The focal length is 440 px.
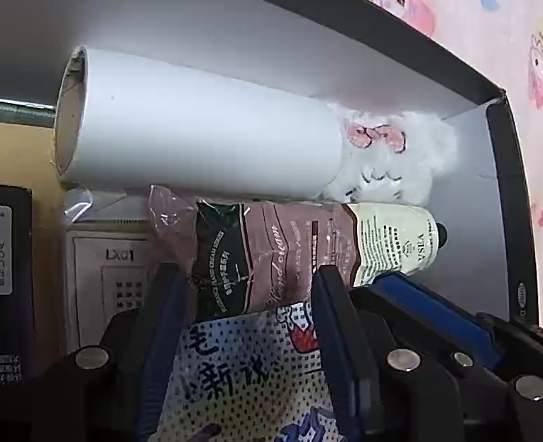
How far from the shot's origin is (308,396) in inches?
6.64

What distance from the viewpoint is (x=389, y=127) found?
19.1 cm

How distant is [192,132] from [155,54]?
0.027 m

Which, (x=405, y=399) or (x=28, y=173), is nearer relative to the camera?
(x=405, y=399)

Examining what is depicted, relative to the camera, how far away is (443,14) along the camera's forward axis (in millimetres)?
270

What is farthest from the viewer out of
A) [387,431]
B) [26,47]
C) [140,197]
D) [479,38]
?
[479,38]

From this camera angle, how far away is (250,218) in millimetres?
143

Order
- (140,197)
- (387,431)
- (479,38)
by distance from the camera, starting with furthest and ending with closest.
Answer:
1. (479,38)
2. (140,197)
3. (387,431)

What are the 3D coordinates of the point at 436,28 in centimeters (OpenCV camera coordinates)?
(11.8, -13.0, 26.7)

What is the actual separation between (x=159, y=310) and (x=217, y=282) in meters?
0.038

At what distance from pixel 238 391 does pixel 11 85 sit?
0.447 ft

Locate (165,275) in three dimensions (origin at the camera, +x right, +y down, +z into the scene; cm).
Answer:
(-2.7, 1.4, 10.8)

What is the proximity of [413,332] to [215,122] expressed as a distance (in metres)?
0.092

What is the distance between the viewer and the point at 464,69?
15.4cm

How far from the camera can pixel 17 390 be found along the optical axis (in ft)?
0.237

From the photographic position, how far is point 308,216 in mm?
153

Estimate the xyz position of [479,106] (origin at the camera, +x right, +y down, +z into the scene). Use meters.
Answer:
(0.103, -0.053, 0.192)

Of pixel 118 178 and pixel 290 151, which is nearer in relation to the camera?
pixel 118 178

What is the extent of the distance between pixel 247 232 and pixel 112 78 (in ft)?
0.210

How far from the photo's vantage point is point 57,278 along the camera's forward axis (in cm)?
12.1

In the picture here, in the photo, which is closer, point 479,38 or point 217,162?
point 217,162

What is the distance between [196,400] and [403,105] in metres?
0.146

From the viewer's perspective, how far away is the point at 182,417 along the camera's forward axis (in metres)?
0.136
